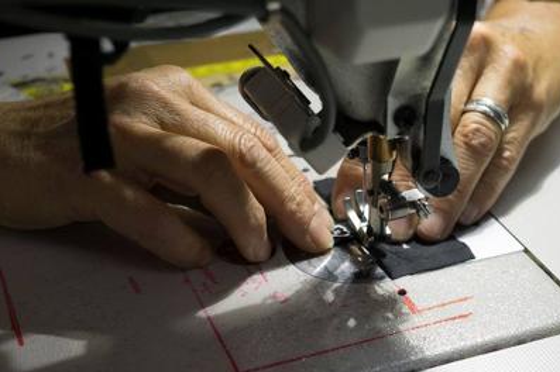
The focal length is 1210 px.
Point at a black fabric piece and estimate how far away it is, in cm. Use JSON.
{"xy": [409, 250], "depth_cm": 63.6}
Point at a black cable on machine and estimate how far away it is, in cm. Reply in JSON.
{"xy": [90, 103], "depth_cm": 49.6}
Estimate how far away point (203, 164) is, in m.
0.595
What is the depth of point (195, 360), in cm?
56.1
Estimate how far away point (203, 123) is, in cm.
61.7
